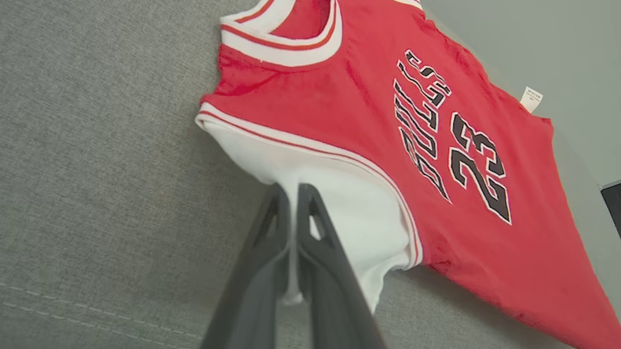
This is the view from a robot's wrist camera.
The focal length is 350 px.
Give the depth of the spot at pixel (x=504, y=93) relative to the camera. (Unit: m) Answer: 0.458 metres
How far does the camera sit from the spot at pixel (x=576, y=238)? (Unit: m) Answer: 0.405 metres
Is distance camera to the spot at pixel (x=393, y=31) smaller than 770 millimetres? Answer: yep
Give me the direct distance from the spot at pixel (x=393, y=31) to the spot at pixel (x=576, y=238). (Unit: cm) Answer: 30.6 centimetres
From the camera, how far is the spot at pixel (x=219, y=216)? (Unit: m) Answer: 0.184 metres
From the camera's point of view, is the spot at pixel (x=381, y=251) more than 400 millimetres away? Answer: nope
